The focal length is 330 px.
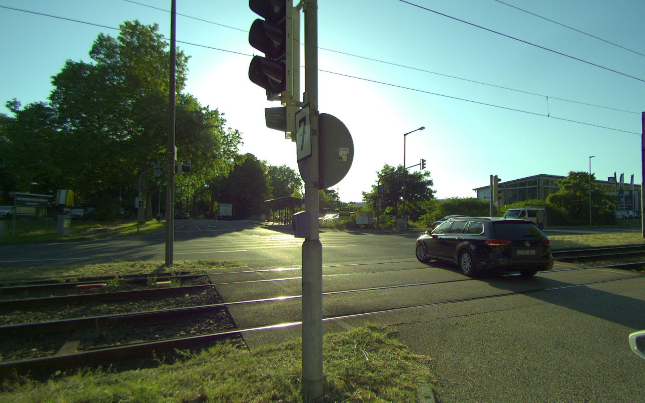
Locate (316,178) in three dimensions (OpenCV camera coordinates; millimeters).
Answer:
(-66, -194, 2601)

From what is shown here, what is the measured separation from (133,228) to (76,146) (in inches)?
458

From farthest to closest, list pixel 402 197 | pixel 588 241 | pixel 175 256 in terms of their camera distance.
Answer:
pixel 402 197
pixel 588 241
pixel 175 256

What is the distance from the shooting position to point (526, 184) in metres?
73.6

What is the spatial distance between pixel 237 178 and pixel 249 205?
5834 mm

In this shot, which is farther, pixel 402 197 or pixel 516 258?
pixel 402 197

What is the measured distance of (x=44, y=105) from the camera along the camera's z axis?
30.9 m

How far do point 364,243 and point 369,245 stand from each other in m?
1.39

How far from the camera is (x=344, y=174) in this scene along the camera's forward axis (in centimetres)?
270

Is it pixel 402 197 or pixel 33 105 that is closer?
pixel 33 105

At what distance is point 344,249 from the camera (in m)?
13.8

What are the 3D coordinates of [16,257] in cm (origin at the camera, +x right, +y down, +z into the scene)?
(-1129, 187, 1209)

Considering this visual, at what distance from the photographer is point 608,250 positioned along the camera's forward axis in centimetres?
1532

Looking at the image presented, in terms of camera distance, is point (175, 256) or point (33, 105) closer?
point (175, 256)

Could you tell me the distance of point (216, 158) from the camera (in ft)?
133

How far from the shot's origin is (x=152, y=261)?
385 inches

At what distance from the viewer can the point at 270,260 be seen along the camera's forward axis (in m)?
10.6

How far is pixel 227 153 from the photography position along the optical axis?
39.9 meters

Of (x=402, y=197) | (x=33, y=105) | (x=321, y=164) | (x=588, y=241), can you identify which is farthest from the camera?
(x=402, y=197)

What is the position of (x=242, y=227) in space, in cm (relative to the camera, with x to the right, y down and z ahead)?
(-828, 229, 3332)

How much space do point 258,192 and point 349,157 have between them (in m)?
71.1

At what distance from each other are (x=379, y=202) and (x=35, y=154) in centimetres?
3155

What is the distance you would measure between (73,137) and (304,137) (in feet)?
135
